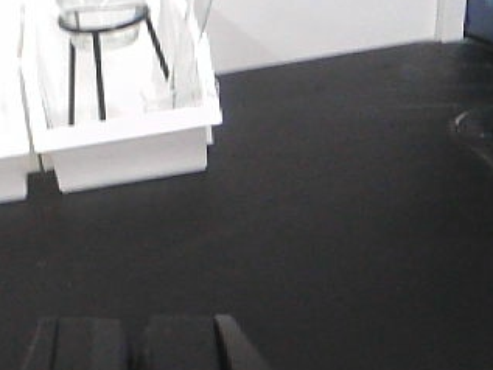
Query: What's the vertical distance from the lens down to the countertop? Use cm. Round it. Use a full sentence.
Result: The lens's height over the countertop is 32 centimetres.
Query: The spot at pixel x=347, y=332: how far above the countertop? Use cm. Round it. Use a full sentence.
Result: Measured up from the countertop, the spot at pixel x=347, y=332 is at 0 centimetres.
